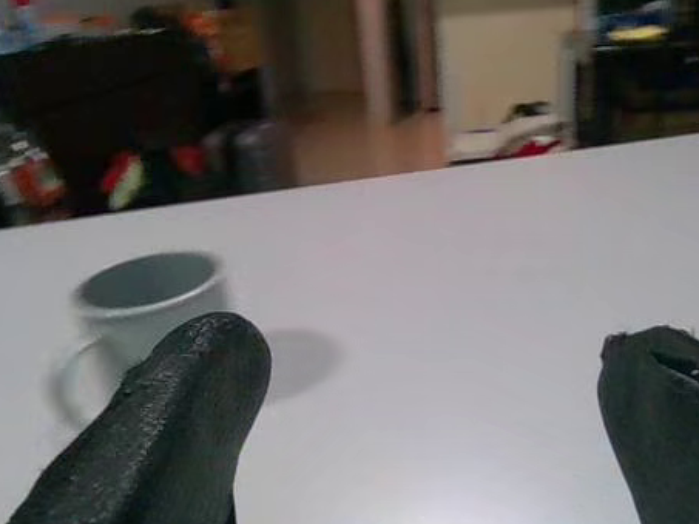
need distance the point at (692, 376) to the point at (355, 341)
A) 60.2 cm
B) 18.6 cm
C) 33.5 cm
C
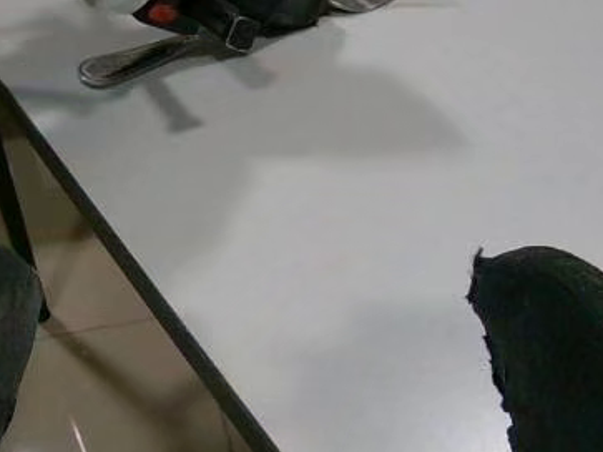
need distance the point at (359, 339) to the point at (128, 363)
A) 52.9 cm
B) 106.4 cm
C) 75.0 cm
C
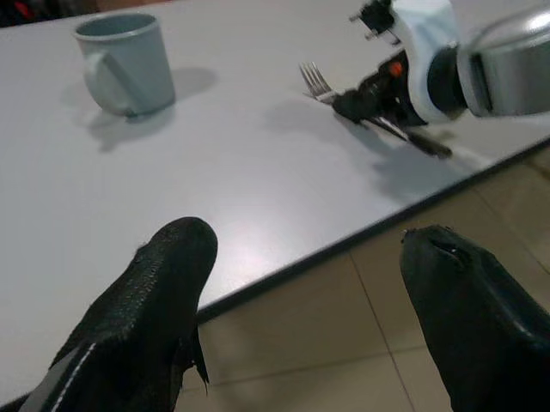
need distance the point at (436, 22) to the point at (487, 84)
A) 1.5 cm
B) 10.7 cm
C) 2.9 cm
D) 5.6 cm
D
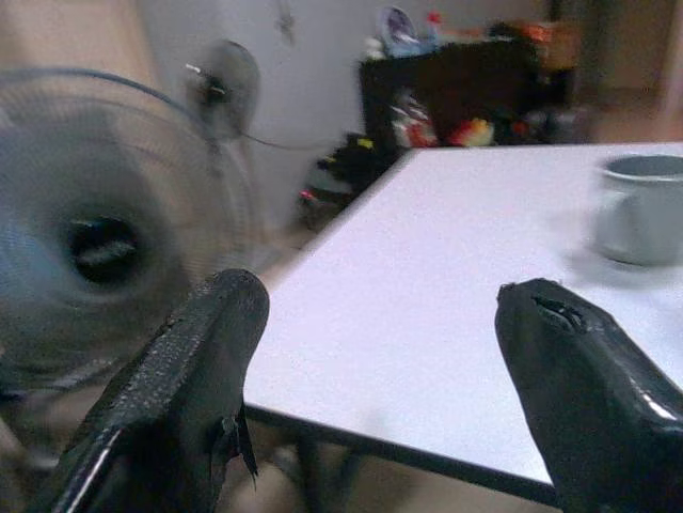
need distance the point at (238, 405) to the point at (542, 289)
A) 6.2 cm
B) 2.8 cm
A
